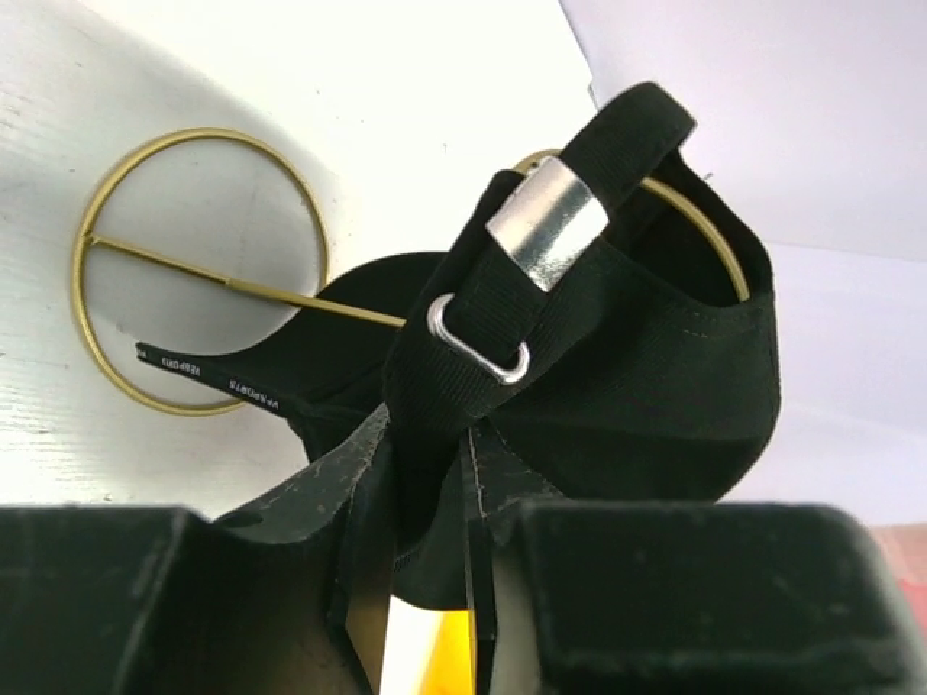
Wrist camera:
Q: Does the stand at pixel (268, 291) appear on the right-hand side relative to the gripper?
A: no
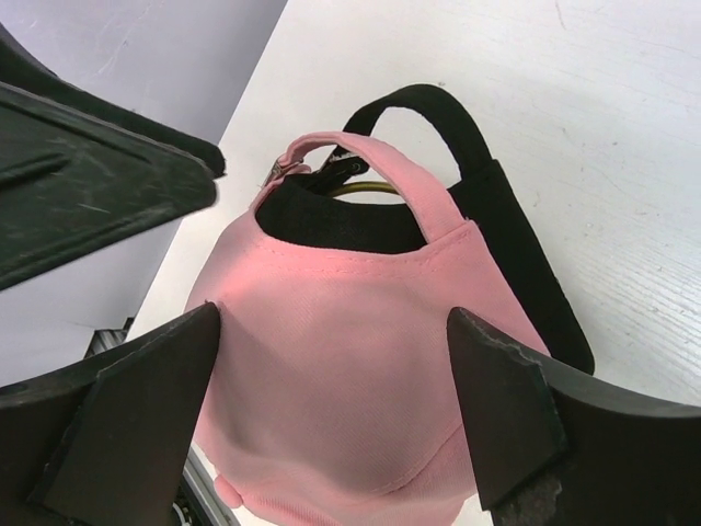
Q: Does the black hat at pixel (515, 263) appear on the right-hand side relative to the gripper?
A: yes
